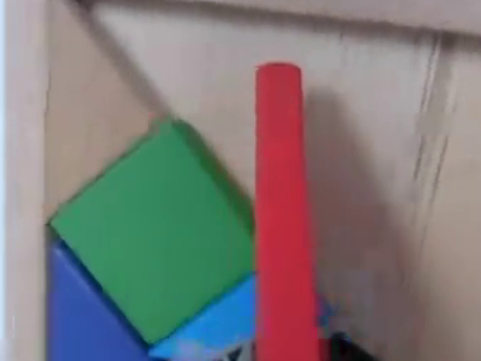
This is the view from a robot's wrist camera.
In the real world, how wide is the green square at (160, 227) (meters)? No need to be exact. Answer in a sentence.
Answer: Edge to edge, the green square at (160, 227) spans 0.04m.
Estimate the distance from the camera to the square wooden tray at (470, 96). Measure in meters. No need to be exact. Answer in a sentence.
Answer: The square wooden tray at (470, 96) has a depth from the camera of 0.13m.
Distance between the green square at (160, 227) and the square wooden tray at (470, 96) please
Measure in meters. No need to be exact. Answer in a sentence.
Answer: A straight line from the green square at (160, 227) to the square wooden tray at (470, 96) would be 0.07m long.
